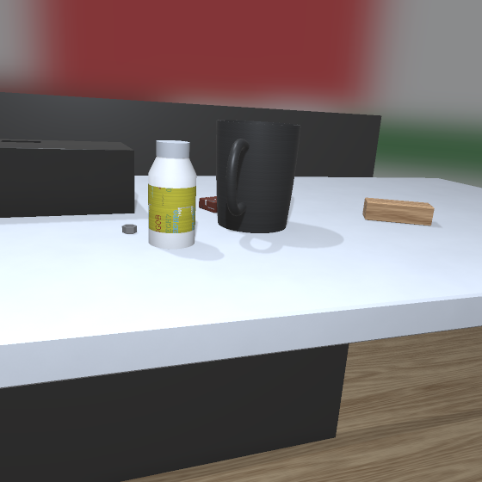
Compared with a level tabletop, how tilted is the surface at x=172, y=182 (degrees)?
89
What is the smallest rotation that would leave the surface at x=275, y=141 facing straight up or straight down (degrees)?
89
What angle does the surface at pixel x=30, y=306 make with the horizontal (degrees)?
0
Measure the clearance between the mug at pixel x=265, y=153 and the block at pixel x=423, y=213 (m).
0.114
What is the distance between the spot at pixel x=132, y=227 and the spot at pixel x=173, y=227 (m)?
0.064
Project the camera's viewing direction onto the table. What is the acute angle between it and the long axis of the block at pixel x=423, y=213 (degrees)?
82
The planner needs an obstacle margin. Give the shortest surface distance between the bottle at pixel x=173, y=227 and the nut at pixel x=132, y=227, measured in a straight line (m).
0.024
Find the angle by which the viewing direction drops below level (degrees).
17
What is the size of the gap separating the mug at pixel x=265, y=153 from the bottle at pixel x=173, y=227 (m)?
0.028
